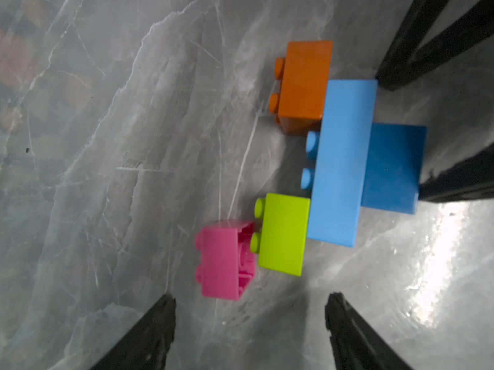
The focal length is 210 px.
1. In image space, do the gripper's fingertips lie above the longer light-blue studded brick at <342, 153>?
No.
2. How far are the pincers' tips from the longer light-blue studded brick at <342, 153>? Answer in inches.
Estimated at 2.9 in.
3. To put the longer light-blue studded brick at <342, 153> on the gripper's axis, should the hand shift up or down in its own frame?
It's up in the gripper's frame.
